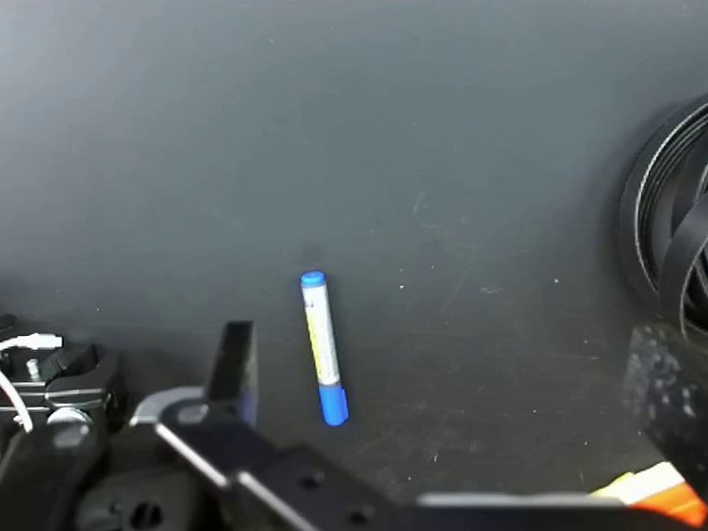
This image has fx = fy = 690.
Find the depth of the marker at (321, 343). 53.2cm
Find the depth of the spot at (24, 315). 52.9cm
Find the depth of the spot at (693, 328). 55.1cm
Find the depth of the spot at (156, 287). 52.9cm
